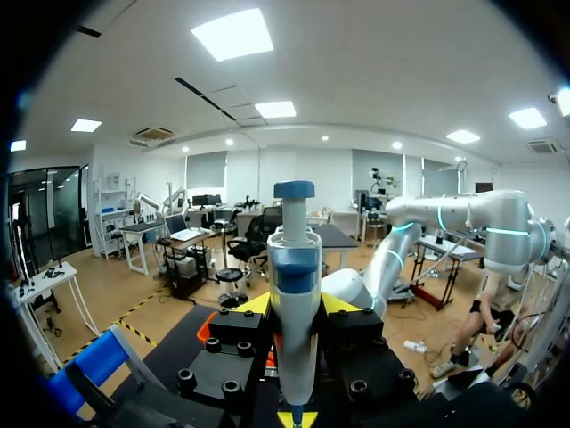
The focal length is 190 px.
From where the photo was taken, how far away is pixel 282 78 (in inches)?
69.28

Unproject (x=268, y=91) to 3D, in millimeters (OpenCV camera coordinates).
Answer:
(-346, -1761, 2066)

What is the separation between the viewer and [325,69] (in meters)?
1.54

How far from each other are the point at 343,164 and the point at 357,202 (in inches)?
44.80

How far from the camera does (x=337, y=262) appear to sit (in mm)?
3291

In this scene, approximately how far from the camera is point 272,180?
5039 millimetres

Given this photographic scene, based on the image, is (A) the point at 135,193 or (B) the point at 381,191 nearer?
(B) the point at 381,191

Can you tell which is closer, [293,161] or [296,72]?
[296,72]

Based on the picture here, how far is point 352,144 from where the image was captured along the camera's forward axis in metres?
4.35

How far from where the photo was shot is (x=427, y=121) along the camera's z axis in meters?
2.32

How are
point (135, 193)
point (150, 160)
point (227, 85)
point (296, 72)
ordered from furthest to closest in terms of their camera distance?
point (150, 160), point (135, 193), point (227, 85), point (296, 72)

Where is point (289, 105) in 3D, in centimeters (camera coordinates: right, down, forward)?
(-8.1, -176.2, 244.4)

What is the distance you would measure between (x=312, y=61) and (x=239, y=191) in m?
4.36

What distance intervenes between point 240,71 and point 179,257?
2.59 m

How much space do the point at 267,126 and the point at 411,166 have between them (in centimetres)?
433.4

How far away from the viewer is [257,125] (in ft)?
11.25

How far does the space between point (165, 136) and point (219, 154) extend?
2.09 m

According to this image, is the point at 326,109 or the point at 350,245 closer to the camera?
the point at 350,245

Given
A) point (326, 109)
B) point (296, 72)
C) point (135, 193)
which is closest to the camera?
point (296, 72)

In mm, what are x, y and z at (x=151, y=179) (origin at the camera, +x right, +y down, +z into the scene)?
(-4012, -1230, 4116)

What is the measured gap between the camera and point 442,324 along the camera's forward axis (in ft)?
4.46

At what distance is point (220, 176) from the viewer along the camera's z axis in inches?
208.11

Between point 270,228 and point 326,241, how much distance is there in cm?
161.8
